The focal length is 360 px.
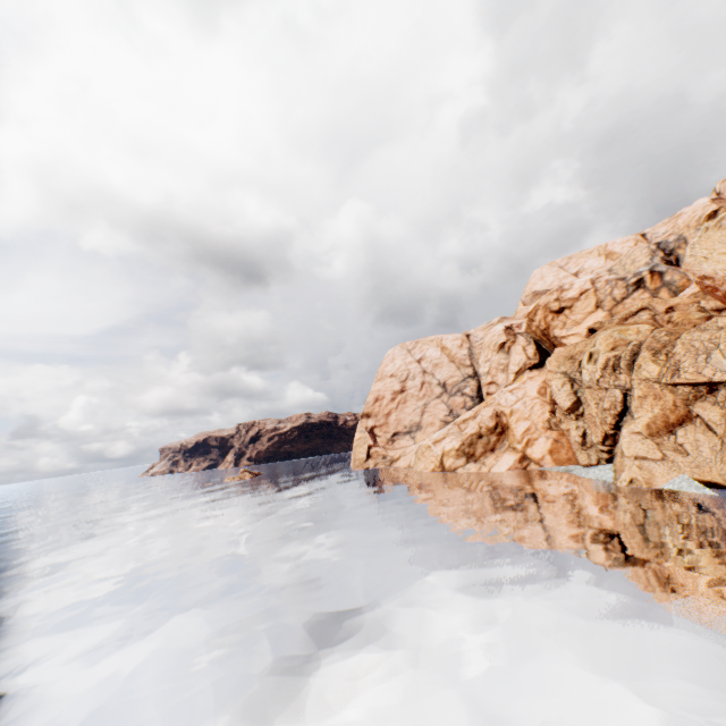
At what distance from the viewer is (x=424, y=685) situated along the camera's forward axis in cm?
1097

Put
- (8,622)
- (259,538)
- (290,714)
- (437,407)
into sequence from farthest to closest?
(437,407) > (259,538) > (8,622) > (290,714)

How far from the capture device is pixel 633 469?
31.0 meters

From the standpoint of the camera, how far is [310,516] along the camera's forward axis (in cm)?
3559

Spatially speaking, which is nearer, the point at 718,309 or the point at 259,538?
the point at 259,538

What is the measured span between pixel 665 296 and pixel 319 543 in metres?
53.7

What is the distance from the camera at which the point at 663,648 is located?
1120 cm

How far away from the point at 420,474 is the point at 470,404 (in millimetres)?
26881

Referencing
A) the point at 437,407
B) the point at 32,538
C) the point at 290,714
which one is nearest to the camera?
the point at 290,714

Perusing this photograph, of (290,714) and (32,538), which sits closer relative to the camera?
(290,714)

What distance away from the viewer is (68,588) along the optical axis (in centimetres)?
2423

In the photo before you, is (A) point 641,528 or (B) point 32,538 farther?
(B) point 32,538

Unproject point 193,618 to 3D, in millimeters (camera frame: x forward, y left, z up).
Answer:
(17234, 8052, -12145)

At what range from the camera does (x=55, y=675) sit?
14164mm

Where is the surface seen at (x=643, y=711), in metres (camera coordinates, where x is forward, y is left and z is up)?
(9.07, -7.02, -8.72)

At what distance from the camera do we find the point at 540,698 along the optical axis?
9922mm

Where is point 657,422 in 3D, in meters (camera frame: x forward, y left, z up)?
(31.81, -25.80, -5.22)

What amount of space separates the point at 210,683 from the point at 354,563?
10.5 metres

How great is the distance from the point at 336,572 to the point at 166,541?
69.9 ft

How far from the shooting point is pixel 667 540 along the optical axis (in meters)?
18.9

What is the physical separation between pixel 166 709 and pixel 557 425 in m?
48.2

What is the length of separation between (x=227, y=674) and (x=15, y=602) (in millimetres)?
20197

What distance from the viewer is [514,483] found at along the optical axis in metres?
38.0
